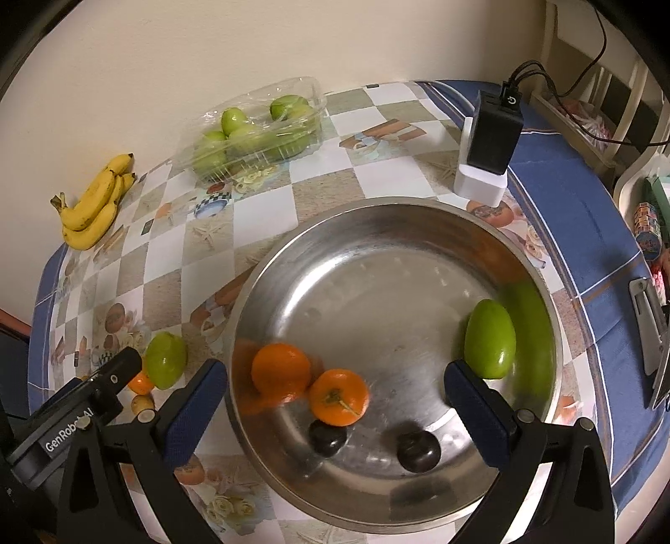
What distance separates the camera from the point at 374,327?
185mm

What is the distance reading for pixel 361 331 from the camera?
18.6 centimetres

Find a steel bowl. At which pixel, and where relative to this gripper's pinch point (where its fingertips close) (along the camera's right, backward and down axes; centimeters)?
(419, 234), offset (6.7, -6.5, -7.9)

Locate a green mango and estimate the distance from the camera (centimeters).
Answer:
(490,344), 13.8 centimeters

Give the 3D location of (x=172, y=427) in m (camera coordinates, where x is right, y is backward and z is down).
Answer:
(-0.051, -0.060, 0.044)

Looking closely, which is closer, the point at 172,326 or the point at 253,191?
the point at 172,326

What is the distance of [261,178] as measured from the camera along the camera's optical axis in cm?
26.7

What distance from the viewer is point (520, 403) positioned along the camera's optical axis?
5.26 inches

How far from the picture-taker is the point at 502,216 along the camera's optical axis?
201mm

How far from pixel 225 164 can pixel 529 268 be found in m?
0.314

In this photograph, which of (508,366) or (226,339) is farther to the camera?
(226,339)

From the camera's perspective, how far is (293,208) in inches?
9.47

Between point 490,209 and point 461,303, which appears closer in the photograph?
point 461,303

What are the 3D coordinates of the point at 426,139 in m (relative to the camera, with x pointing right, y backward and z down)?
(0.108, -0.250, -0.173)

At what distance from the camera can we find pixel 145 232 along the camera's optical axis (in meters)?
0.279

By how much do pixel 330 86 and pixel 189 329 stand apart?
395 mm

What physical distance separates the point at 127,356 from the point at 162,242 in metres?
0.188

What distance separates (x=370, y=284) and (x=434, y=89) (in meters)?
0.351

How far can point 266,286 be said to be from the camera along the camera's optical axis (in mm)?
186
